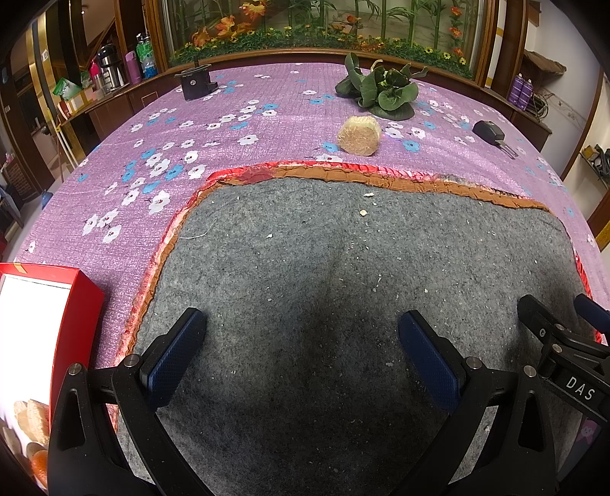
| farther object (the grey felt mat @ <305, 305> | the spot at pixel <379, 67>) | spot at pixel <379, 67> |
